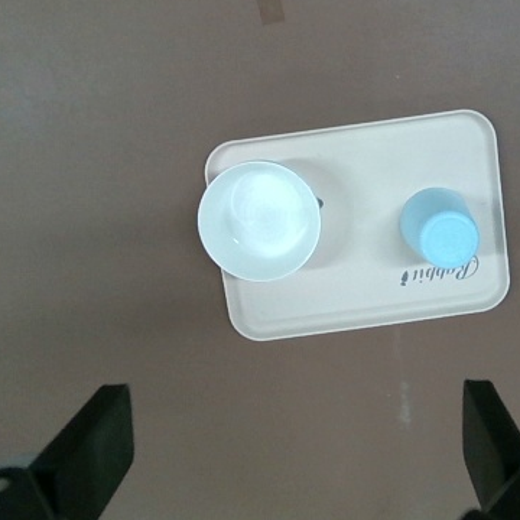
1. Between the cream tray @ <358, 298> and the light blue cup @ <439, 228>, which is nearer the lens?
The light blue cup
2. Tell me the width of the white bowl @ <260, 223> in the real world. Spell it out.
Twelve centimetres
3. Quick one: depth of the white bowl @ <260, 223>? Spell it out.
Fifty-nine centimetres
